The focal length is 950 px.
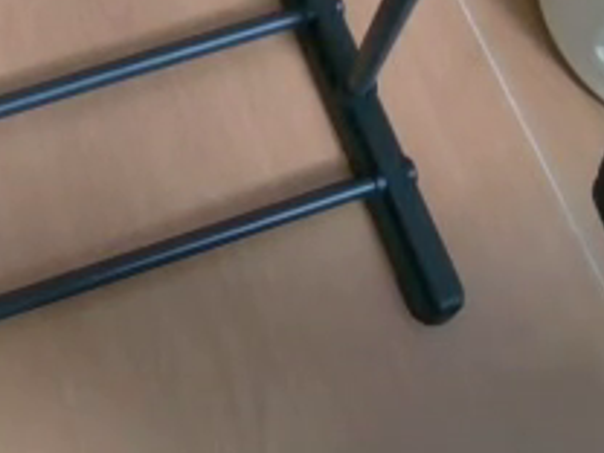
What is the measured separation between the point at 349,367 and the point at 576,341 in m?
0.181

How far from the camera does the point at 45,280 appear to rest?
2.405ft

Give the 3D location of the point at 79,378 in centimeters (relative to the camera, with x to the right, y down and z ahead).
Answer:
(-17.1, 11.6, 71.6)

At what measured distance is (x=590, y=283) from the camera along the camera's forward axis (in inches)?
31.33

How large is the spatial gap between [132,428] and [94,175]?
204 millimetres

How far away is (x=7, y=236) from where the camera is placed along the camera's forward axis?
2.425ft

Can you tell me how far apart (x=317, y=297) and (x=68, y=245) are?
0.663 feet

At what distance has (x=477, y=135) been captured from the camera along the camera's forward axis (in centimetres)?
81.9

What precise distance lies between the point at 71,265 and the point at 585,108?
45.1 centimetres

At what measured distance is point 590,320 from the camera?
2.579ft

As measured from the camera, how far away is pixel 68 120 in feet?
2.535

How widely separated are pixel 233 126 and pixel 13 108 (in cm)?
18.3

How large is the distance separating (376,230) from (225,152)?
13.8cm

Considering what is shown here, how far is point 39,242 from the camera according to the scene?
0.741 meters

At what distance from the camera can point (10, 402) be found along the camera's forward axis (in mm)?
704

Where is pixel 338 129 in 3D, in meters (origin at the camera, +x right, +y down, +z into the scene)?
(0.027, -0.082, 0.800)

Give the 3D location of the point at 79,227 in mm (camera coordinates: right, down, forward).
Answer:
(-179, 0, 749)

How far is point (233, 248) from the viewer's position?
2.497 ft
